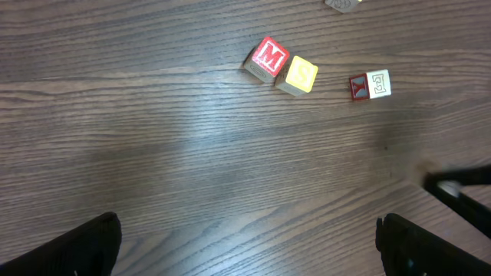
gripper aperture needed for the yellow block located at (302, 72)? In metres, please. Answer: Maybe 0.028 metres.
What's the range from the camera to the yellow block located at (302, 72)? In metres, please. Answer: It's roughly 0.254 metres from the lens.
